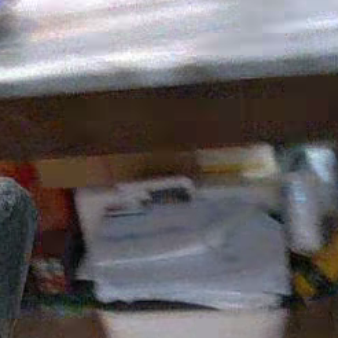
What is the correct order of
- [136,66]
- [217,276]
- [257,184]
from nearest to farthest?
[136,66] < [217,276] < [257,184]

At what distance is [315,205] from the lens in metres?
0.994

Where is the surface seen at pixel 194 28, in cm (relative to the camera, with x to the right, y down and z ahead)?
(2.2, -12.5, 49.8)

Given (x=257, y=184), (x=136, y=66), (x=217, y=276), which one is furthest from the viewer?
(x=257, y=184)

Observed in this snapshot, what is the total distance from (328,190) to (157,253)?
0.340 meters

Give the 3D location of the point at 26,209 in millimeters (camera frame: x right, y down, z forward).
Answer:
(-25, 7, 99)

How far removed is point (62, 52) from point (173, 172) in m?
0.599

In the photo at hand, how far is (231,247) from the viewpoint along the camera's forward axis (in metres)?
0.925

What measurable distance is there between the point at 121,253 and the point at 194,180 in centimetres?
21.0

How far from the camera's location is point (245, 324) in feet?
2.945

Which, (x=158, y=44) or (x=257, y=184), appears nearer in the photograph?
(x=158, y=44)

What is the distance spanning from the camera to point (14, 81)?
0.438 metres

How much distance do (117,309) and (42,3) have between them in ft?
1.637

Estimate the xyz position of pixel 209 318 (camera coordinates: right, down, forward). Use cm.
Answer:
(6.4, 23.9, 89.4)

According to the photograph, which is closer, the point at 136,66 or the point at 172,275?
the point at 136,66

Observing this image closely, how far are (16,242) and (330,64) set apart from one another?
1.224 ft

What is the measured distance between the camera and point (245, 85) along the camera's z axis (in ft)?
1.511

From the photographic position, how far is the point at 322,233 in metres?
0.991

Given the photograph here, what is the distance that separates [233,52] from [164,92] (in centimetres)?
6.7

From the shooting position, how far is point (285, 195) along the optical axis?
1008 mm

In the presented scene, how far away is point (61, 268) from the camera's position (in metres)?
1.167

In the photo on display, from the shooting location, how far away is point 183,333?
92.2 centimetres
